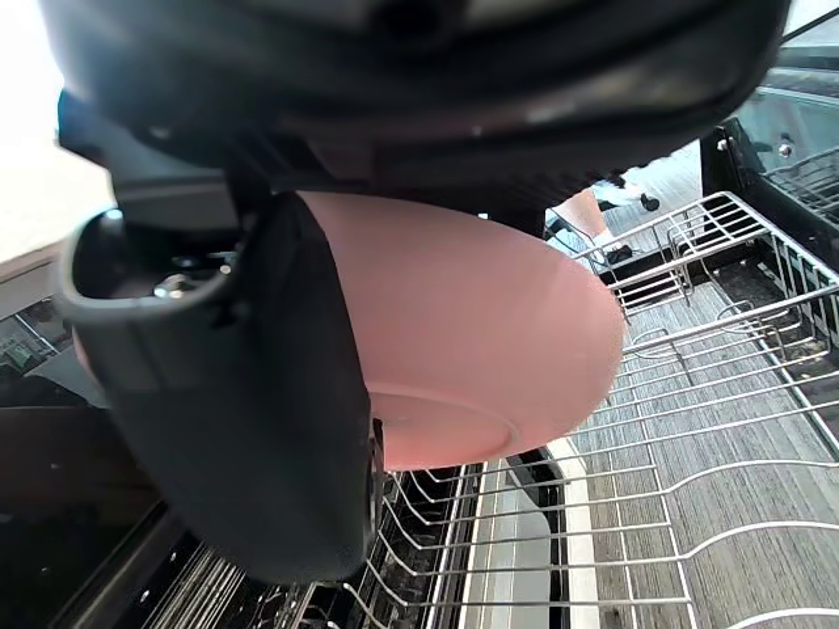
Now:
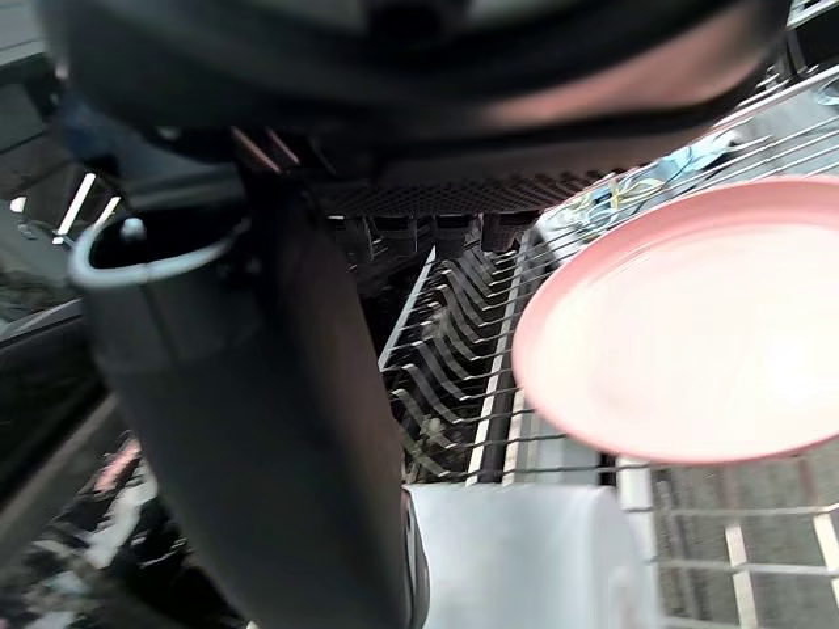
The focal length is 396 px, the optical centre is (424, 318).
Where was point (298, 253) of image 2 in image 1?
on the gripper
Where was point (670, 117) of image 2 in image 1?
on the gripper
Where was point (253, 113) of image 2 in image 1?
on the gripper
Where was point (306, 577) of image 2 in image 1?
on the gripper
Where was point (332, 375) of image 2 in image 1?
on the gripper
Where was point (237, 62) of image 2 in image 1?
on the gripper
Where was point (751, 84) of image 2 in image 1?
on the gripper
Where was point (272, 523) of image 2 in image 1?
on the gripper
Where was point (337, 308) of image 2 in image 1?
on the gripper
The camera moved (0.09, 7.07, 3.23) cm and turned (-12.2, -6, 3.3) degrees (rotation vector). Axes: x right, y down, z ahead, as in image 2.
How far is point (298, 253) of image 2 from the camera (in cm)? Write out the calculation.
Same point in image 1: it moves with the camera, so can't triangulate
Estimated depth: about 5.5 cm
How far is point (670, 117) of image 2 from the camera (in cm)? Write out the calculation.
Same point in image 1: it moves with the camera, so can't triangulate
Estimated depth: about 5.0 cm
